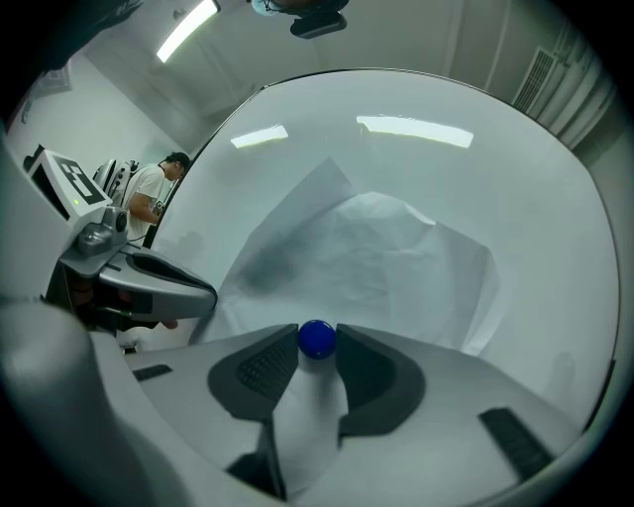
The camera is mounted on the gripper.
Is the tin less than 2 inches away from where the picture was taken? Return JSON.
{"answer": null}
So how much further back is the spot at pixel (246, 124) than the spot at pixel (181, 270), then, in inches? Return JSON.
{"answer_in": 5.2}
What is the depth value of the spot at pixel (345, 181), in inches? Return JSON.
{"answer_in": 5.0}
